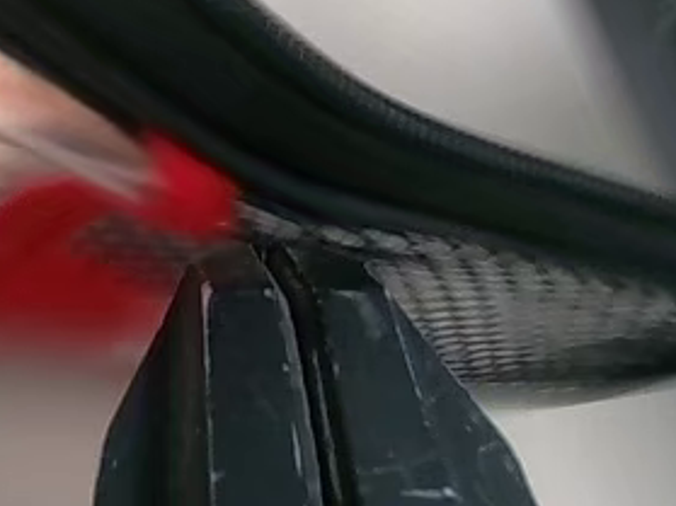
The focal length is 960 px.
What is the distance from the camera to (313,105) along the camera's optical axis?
81 millimetres

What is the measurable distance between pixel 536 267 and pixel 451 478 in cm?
3.9

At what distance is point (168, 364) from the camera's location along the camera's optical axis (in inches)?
2.92

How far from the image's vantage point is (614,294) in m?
0.11

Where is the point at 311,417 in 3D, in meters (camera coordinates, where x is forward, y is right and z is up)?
(0.069, -0.002, -0.012)

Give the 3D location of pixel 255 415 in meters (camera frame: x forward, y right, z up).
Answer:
(0.067, -0.006, -0.011)

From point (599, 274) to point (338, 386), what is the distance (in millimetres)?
44

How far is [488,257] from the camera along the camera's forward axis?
0.10 metres

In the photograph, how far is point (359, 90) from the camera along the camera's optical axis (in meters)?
0.08

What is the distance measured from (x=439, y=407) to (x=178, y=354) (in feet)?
0.07

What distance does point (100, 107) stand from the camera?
0.260 ft

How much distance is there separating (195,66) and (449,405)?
0.107 ft

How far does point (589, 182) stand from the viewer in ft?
0.34

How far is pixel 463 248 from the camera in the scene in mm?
96

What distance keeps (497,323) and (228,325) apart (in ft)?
0.16

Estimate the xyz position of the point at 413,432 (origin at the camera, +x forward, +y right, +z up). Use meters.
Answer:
(0.069, 0.005, -0.012)

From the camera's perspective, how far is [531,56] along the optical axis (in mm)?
364
